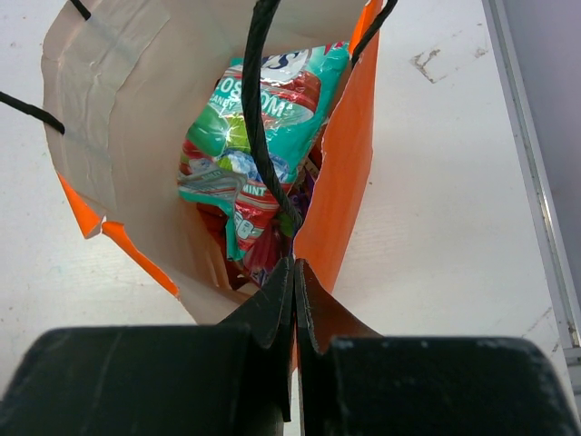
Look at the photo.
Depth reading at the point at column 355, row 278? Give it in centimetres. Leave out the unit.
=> 40
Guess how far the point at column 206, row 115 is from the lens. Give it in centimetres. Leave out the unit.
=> 22
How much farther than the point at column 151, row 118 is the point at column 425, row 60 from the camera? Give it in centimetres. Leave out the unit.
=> 20
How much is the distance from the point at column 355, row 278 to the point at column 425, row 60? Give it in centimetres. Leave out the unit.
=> 29
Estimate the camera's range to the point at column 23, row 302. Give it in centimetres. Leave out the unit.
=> 41
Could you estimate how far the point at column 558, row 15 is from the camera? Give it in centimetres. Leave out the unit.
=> 42
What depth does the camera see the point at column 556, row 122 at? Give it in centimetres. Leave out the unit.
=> 44
